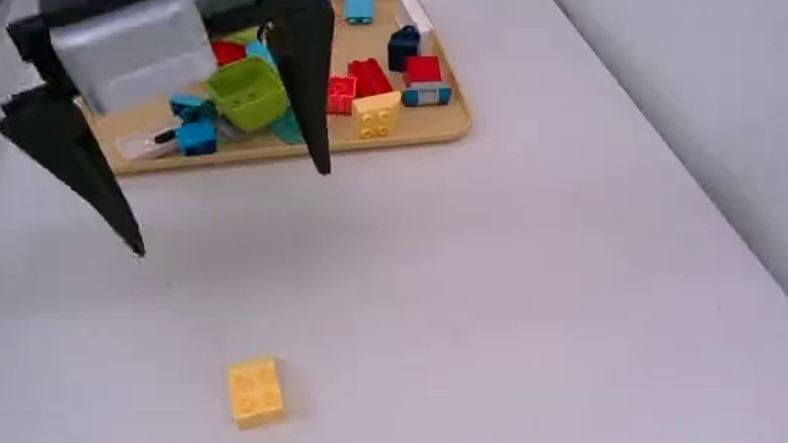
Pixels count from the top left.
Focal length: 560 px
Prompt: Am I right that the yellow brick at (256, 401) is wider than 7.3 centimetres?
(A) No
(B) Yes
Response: (A)

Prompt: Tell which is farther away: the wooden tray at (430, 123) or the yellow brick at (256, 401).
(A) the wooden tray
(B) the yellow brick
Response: (A)

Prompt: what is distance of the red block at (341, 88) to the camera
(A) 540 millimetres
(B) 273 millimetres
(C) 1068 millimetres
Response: (A)

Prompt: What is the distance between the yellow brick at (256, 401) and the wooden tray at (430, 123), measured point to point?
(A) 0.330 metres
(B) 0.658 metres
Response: (A)

